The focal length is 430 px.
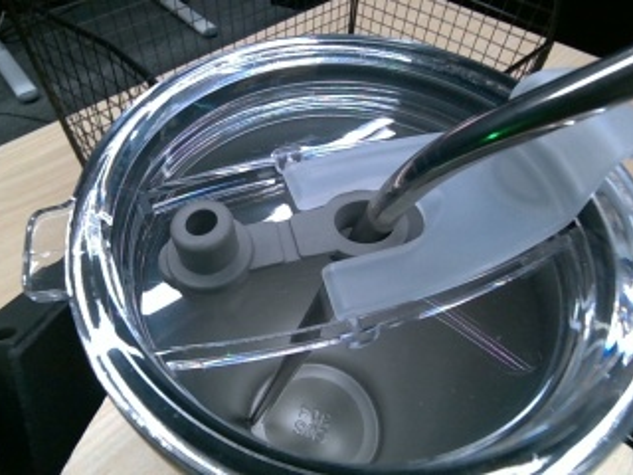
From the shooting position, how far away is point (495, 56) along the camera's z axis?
533 millimetres

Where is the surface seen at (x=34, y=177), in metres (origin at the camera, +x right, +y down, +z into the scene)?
(-0.247, -0.053, 0.364)

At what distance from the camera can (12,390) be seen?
0.06 meters

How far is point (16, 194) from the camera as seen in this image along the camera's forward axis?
350 millimetres

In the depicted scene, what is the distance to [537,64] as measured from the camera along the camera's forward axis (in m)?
0.36

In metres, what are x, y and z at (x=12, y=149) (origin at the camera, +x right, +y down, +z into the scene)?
(-0.284, -0.082, 0.387)

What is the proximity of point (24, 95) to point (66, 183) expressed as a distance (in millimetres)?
1440

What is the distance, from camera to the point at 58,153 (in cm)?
38.5

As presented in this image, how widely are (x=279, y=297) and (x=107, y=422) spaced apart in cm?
22.1

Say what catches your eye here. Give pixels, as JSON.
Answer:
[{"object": "clear lid", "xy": [374, 246]}]

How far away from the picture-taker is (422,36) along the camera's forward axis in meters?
0.56

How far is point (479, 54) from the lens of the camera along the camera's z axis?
53.4cm

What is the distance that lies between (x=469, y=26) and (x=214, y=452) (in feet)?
2.13

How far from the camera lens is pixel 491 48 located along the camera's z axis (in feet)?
1.79
